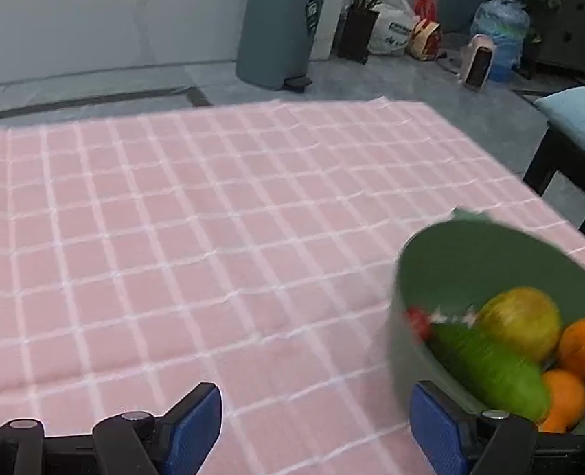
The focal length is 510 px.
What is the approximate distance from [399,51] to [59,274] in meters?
2.122

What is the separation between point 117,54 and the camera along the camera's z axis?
148.7cm

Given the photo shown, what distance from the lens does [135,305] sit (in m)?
0.312

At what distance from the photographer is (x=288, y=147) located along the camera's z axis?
0.503 meters

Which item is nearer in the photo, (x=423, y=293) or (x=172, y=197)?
(x=423, y=293)

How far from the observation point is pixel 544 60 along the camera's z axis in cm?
241.5

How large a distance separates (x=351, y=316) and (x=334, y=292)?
0.024 m

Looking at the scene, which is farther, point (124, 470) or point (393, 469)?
point (393, 469)

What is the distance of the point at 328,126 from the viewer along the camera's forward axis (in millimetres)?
560

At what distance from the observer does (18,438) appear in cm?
8.1

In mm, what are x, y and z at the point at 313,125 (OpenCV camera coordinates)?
(22, -123, 553)

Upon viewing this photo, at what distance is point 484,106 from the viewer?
1.935 metres

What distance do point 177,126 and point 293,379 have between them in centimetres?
30.7

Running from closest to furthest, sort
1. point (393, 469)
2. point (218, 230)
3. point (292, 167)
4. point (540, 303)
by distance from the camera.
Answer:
point (393, 469)
point (540, 303)
point (218, 230)
point (292, 167)

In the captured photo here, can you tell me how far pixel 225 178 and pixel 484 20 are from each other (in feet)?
7.070

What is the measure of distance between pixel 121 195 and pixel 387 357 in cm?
24.4

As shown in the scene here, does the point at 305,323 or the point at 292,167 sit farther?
the point at 292,167

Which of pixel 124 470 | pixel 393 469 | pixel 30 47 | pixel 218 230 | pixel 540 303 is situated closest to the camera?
pixel 124 470

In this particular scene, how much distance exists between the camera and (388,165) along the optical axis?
1.690ft

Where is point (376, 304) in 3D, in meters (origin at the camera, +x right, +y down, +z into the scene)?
(0.059, 0.047, 0.353)

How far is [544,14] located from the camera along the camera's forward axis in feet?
7.321

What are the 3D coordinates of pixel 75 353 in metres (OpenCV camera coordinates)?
(-0.127, 0.066, 0.275)

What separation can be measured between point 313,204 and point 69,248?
203mm
